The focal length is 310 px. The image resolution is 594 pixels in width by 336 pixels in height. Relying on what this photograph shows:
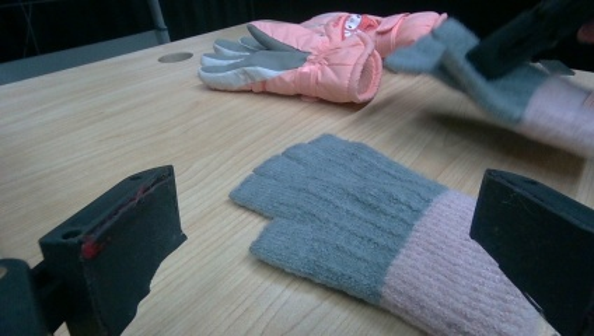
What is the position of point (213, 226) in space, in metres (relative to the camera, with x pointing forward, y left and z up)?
(0.175, 0.048, -0.033)

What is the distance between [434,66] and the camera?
0.216m

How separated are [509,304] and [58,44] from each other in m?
1.716

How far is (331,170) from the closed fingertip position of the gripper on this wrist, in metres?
0.085

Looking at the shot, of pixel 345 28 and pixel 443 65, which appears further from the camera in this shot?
pixel 345 28

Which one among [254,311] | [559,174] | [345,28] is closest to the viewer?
[254,311]

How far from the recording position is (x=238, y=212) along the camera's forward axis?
183 millimetres

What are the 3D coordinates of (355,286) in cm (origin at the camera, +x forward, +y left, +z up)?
(13.1, -2.5, -5.1)

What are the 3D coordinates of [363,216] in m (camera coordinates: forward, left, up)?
(0.162, -0.035, -0.026)

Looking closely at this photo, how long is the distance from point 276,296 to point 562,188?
0.615 feet

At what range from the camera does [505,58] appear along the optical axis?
0.192m

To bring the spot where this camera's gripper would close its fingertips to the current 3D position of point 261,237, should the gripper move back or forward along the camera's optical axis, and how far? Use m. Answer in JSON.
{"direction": "forward", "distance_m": 0.043}

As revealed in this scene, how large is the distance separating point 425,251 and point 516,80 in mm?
144

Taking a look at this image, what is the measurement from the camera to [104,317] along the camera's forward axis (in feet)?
0.198

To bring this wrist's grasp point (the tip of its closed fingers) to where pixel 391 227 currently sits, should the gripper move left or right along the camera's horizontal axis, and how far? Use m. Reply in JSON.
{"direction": "right", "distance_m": 0.038}

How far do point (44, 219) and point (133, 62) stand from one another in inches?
12.66

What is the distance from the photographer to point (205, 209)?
0.186 meters

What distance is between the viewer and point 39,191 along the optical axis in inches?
8.16

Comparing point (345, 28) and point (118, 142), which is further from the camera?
point (345, 28)

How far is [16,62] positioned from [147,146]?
4.758 ft

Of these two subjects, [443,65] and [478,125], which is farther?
[478,125]

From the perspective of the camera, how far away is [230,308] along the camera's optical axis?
0.443 ft

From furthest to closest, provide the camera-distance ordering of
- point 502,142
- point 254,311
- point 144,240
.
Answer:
point 502,142, point 254,311, point 144,240

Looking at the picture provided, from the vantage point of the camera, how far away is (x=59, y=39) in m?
1.290

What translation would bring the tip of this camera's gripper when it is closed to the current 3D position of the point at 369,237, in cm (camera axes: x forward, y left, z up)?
(3.6, -2.6, -2.7)

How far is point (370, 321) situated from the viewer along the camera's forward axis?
128 millimetres

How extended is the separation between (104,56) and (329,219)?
1605mm
